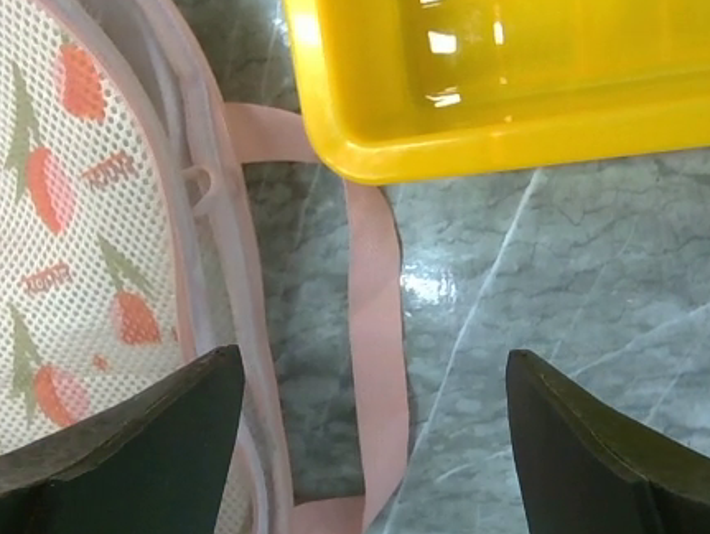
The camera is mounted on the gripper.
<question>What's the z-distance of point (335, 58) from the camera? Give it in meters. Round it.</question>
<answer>Approximately 0.17 m.</answer>
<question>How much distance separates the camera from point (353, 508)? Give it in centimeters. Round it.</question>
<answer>Approximately 28 cm.</answer>
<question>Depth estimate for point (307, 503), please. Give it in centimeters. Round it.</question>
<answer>Approximately 29 cm.</answer>
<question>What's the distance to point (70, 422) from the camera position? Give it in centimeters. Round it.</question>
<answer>Approximately 26 cm.</answer>
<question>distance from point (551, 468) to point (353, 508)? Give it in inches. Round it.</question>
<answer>Approximately 8 in.</answer>
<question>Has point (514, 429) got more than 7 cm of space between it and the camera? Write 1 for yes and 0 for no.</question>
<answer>1</answer>
